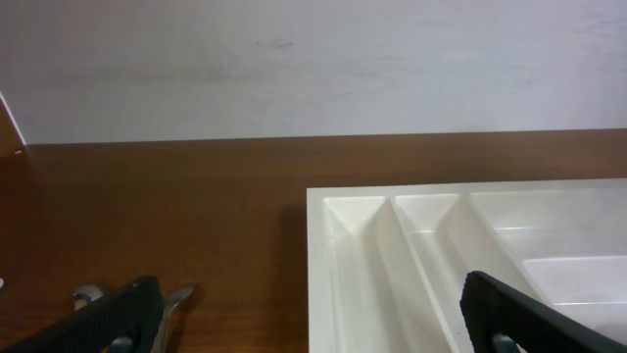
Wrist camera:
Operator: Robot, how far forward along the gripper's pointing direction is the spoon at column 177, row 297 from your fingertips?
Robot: About 5.6 inches, forward only.
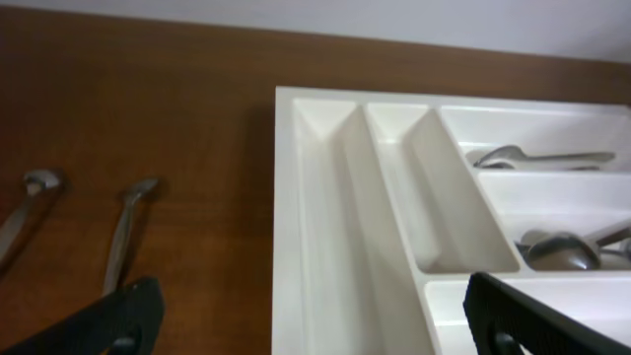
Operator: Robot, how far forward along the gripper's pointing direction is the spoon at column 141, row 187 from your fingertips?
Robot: About 7.2 inches, forward only.
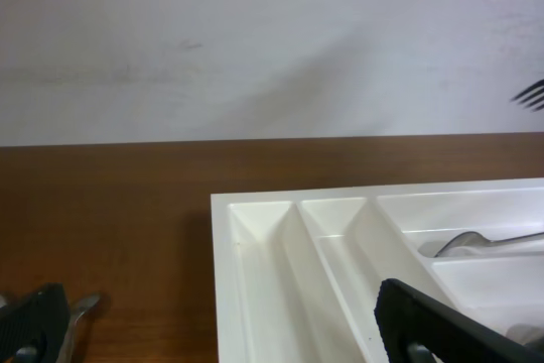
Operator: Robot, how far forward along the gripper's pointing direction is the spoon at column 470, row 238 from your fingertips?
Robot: About 8.9 inches, forward only.
